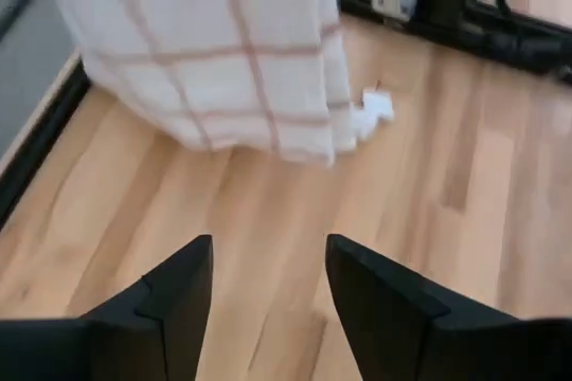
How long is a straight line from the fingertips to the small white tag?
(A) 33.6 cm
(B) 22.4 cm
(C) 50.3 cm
(A) 33.6 cm
